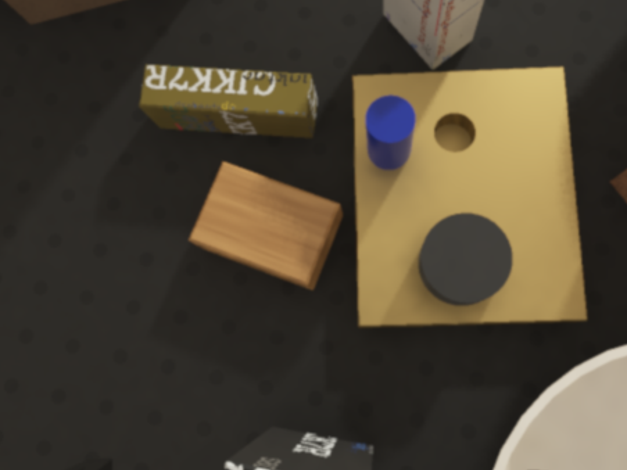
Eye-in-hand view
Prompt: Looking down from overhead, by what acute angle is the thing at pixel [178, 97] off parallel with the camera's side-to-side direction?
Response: 6°

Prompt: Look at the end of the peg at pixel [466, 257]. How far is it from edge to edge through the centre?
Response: 3.2cm

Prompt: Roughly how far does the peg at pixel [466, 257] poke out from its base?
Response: 1.5cm

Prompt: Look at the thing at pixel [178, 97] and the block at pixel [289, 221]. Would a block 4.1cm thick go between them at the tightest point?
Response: no

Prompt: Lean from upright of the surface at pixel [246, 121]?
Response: 0°

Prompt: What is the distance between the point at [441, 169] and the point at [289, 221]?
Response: 6.3cm

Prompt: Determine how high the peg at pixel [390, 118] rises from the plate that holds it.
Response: 2.9cm

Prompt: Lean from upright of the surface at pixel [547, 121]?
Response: 90°

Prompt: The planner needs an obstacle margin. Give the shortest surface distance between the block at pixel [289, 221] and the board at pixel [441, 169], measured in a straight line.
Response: 0.6cm

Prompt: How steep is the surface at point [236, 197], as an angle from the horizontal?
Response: 0°

